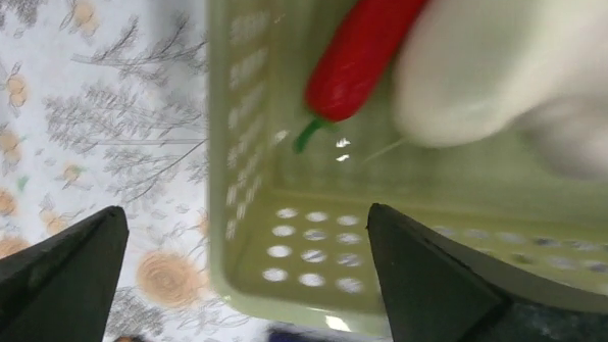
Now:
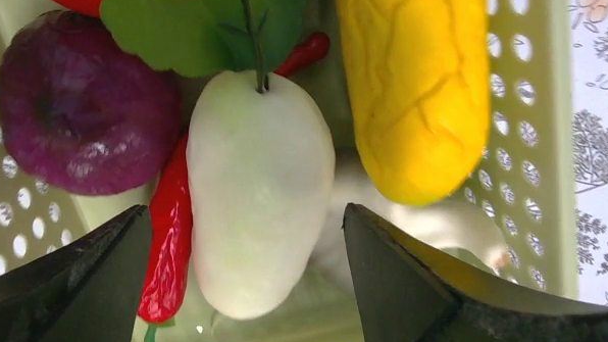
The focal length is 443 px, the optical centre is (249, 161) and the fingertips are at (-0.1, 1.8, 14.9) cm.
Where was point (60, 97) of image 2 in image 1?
out of view
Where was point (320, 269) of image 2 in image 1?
[531, 124]
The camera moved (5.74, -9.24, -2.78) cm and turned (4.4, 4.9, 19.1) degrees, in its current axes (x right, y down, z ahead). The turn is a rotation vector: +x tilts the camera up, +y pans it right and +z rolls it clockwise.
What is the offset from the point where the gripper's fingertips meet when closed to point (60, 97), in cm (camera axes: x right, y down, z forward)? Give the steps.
In image 1: out of view, so can't triangulate
Depth by eye ≈ 15.8 cm
Right of the camera = (x − centre x) × depth ÷ focal length = (60 − 249) × 15.8 ÷ 443 = -6.7 cm
Down from the camera = (y − centre y) × depth ÷ focal length = (97 − 161) × 15.8 ÷ 443 = -2.3 cm
From the fingertips = (right, down, depth) − fingertips = (-6.7, -2.3, 15.8) − (-0.1, 1.8, 14.9) = (-6.6, -4.1, 0.9) cm
Between the fingers? no
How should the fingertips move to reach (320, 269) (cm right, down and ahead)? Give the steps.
In image 1: (531, 124)
Lens distortion: small
With the camera's turn undone = (531, 124) rotated by (-4.4, -4.9, -19.1) degrees = (458, 79)
Parallax in y = 79 − 269 = -190 px
Pixels from centre = 79 − 161 = -82 px
Depth = (focal length × move down − pixels from centre × move ahead) ÷ parallax = (443 × (-9.24) − (-82) × (-2.78)) ÷ (-190) = (-4093.32 − 227.96) ÷ (-190) = -4321.28 ÷ (-190) = 22.7 cm
Right of the camera = (x − centre x) × depth ÷ focal length = (320 − 249) × 22.7 ÷ 443 = 3.6 cm
Down from the camera = (y − centre y) × depth ÷ focal length = (269 − 161) × 22.7 ÷ 443 = 5.5 cm
From the fingertips = (right, down, depth) − fingertips = (3.6, 5.5, 22.7) − (-0.1, 1.8, 14.9) = (3.7, 3.7, 7.8) cm
Between the fingers? no
